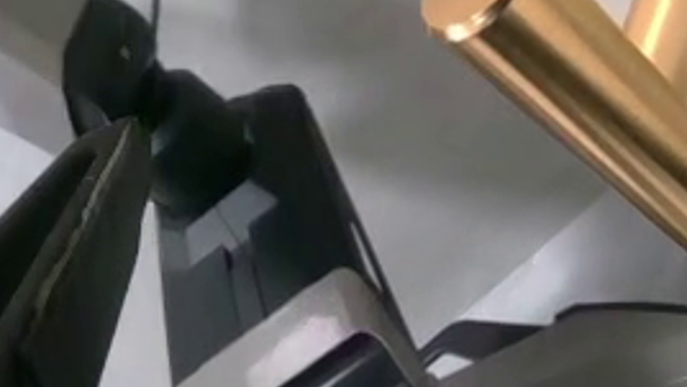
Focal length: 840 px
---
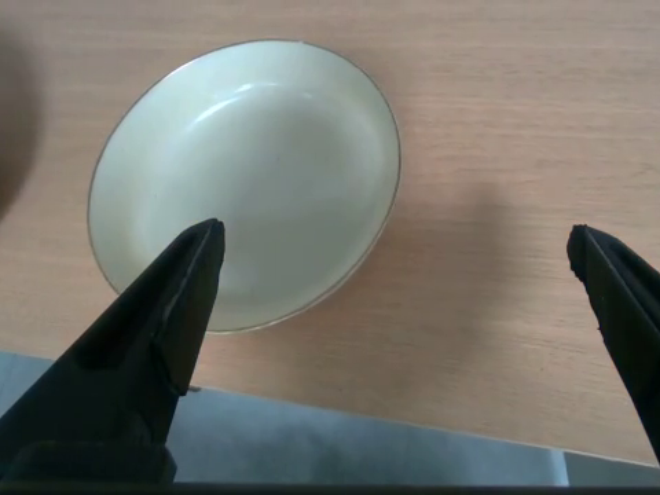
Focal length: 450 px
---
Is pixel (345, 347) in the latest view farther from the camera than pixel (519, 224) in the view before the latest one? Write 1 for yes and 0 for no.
0
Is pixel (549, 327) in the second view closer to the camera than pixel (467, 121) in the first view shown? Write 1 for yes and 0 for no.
1
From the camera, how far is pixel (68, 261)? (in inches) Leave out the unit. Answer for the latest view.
8.8
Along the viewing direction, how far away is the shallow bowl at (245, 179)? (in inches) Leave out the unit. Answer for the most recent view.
8.1
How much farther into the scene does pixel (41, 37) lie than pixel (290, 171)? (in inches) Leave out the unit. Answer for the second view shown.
2.9
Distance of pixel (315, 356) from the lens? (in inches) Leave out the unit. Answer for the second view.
6.7
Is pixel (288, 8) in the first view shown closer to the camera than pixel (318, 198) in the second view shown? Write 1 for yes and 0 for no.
0
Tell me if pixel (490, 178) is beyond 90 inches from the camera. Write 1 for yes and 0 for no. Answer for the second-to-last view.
0
